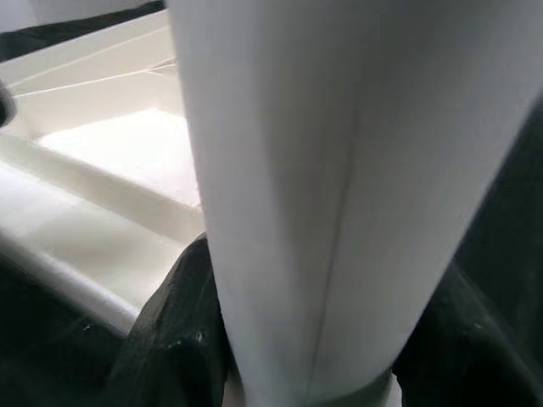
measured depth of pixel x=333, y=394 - 6.1 centimetres.
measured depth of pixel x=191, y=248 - 7.2 centimetres.
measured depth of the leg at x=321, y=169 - 5.2 centimetres.
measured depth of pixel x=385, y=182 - 5.4 centimetres.
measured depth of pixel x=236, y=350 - 6.3 centimetres.
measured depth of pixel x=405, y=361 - 6.2 centimetres.
